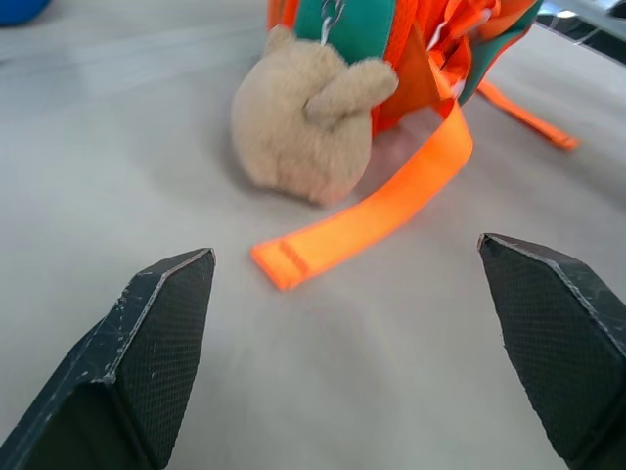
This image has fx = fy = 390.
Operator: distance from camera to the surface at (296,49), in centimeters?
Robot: 18.0 cm
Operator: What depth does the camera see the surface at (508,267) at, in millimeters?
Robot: 88 mm
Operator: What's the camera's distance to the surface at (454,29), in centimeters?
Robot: 21.5 cm
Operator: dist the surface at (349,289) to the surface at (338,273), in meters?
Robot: 0.009 m
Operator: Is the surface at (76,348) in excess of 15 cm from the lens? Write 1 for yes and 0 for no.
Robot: 0
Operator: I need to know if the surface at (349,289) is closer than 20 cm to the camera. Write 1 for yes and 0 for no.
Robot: 1
